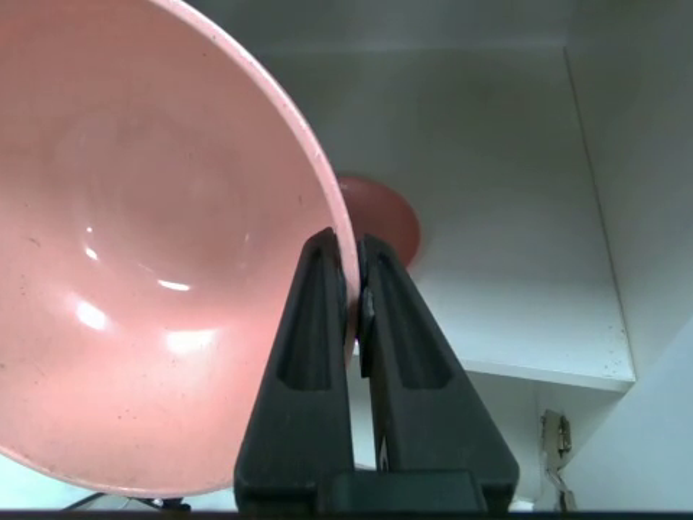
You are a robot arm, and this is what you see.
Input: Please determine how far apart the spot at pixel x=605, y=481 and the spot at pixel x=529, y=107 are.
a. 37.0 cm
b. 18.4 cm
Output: a.
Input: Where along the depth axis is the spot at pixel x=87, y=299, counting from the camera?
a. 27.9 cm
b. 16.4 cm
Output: b.
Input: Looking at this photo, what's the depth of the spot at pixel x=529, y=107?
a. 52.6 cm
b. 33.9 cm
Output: a.
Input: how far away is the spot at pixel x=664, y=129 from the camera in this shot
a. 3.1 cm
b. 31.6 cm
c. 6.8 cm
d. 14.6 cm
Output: b.
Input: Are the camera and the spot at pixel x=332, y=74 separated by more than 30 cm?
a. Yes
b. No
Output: a.
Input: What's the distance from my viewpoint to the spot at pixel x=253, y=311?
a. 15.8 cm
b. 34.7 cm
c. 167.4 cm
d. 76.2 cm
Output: a.
